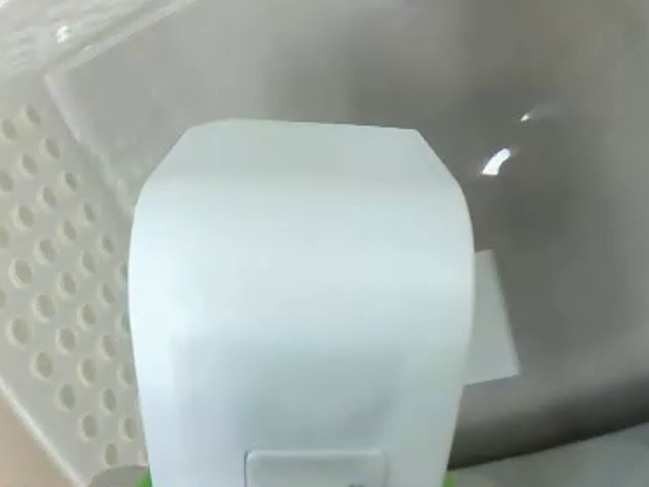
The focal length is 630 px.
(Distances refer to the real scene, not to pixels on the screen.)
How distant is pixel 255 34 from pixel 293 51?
12mm

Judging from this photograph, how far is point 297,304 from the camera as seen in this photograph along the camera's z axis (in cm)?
7.9

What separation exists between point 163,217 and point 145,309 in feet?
0.040

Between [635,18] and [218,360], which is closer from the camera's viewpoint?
[218,360]

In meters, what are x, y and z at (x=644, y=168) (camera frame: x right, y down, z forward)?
(0.094, -0.021, 0.167)

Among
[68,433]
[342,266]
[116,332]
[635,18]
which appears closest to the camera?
[342,266]

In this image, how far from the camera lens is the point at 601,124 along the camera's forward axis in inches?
6.46

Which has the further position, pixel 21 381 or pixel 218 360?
pixel 21 381

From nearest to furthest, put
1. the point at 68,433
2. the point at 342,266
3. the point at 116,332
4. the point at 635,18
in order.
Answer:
1. the point at 342,266
2. the point at 635,18
3. the point at 68,433
4. the point at 116,332

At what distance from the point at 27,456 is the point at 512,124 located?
0.935 feet

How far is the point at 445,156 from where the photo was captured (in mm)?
178

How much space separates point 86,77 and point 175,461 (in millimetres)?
140

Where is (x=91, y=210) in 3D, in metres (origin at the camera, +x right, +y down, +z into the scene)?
(-0.075, -0.011, 0.194)

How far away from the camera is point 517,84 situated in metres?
0.163

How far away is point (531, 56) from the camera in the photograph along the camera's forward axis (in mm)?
159

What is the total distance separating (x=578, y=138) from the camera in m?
0.167

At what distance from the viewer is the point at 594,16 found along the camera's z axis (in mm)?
151

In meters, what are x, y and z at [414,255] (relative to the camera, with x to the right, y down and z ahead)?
(0.012, 0.002, 0.082)

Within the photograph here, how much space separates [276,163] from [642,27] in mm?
120

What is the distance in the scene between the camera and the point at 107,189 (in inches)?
7.91

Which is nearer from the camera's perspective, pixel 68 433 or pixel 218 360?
pixel 218 360

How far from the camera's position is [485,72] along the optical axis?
163mm
